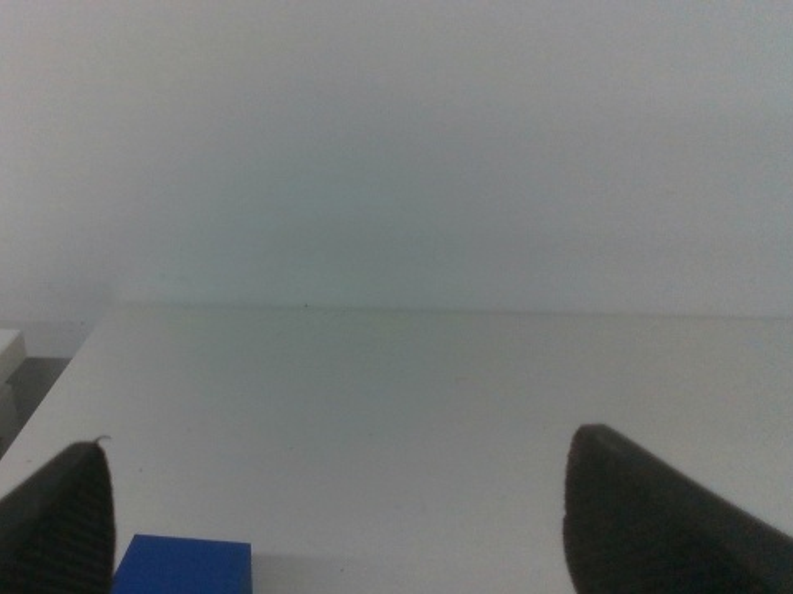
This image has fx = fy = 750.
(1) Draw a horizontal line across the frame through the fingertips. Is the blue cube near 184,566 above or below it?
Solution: Below.
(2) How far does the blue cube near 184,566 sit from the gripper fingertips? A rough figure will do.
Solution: Approx. 8 inches.
